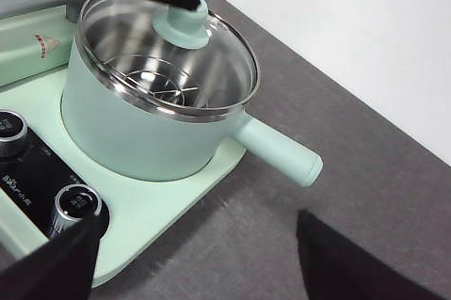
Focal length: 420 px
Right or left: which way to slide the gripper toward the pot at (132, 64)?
Left.
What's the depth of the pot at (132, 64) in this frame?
404mm.
